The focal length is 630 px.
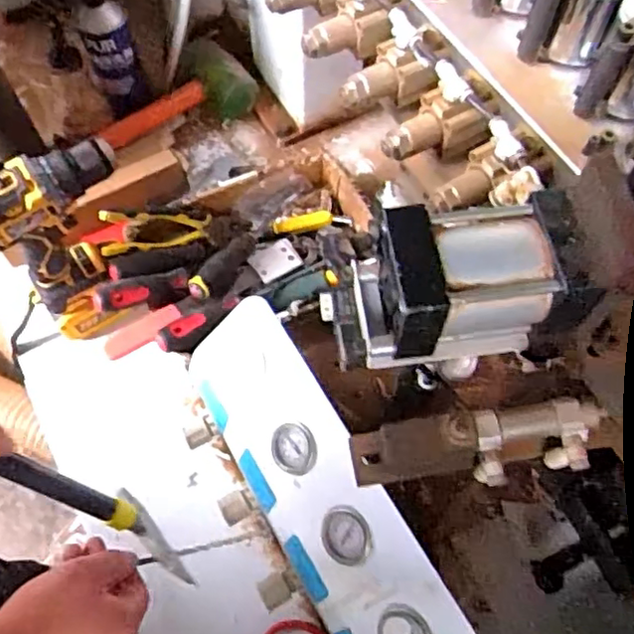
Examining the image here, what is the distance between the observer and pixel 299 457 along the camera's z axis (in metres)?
0.566

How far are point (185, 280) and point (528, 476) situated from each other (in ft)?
1.444

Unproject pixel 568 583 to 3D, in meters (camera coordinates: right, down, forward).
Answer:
(0.256, 0.271, 0.638)

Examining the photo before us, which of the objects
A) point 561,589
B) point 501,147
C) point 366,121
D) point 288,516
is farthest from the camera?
point 366,121

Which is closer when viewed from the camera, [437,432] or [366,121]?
[437,432]

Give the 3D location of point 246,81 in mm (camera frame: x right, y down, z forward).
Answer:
(-98, -327, 876)

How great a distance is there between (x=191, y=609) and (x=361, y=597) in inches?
8.63

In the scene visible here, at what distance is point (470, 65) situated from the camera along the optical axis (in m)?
0.554

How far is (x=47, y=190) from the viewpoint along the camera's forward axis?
58.0cm

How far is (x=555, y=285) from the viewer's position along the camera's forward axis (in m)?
0.369

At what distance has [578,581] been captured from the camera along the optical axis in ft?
2.087

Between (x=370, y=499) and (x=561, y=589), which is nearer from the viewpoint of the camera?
(x=370, y=499)

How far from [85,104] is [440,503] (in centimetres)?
70.2

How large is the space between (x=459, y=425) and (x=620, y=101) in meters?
0.308

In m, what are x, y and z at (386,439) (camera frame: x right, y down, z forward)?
(0.047, 0.084, 0.430)

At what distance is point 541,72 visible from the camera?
54.4 centimetres

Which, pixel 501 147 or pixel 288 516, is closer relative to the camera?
pixel 501 147

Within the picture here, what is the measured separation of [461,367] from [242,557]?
1.196ft

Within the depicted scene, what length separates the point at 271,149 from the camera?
0.902 metres

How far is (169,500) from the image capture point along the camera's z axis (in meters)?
0.792

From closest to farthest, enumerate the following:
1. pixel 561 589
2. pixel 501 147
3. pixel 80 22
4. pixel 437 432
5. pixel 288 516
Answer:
pixel 437 432 → pixel 501 147 → pixel 288 516 → pixel 561 589 → pixel 80 22

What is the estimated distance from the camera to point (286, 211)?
0.821 m

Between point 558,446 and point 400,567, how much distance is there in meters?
0.169
